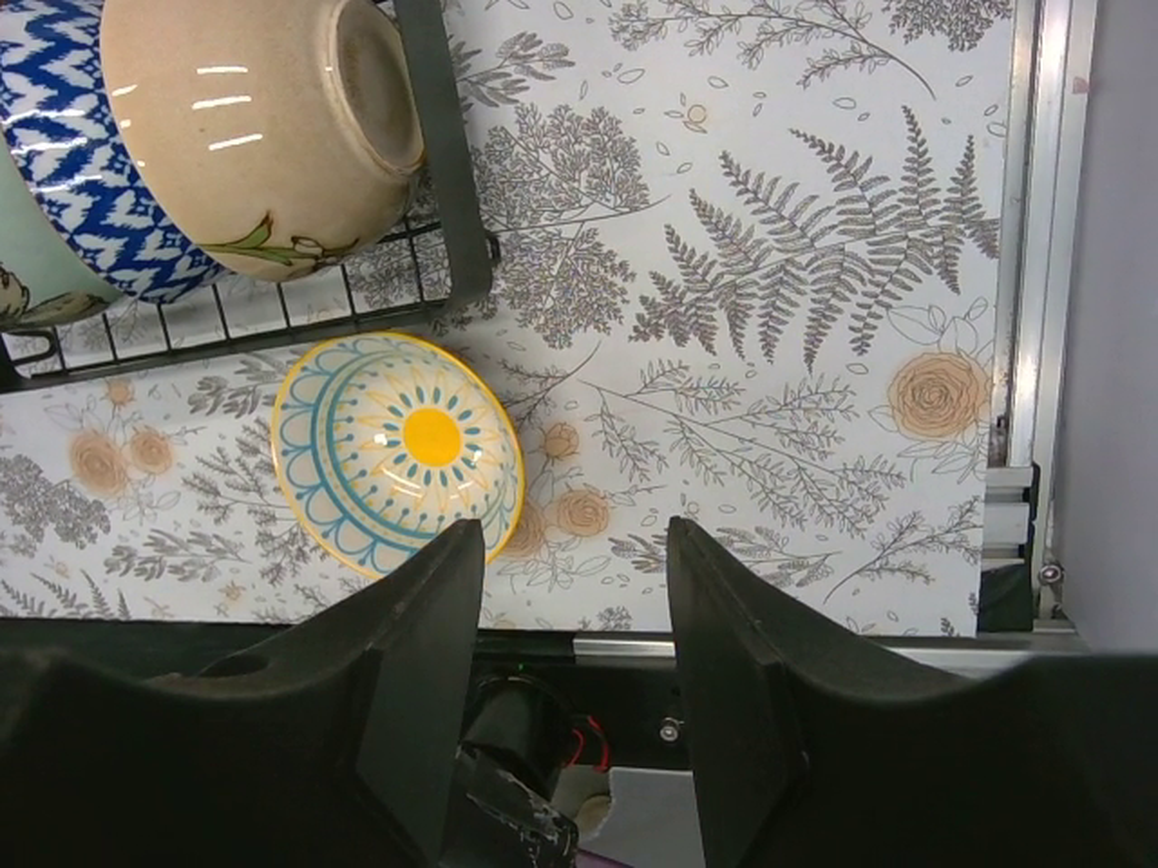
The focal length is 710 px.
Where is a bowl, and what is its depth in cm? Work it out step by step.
Pixel: (266, 118)
Edges: (125, 141), (420, 141)
Size in pixels = 420 - 125 = 295 px
True size ≈ 9.6 cm
Distance from the camera = focal length · true size / size in pixels = 710 · 9.6 / 295 = 23.1 cm
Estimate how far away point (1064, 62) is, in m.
0.280
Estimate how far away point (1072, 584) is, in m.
0.343
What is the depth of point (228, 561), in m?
0.428
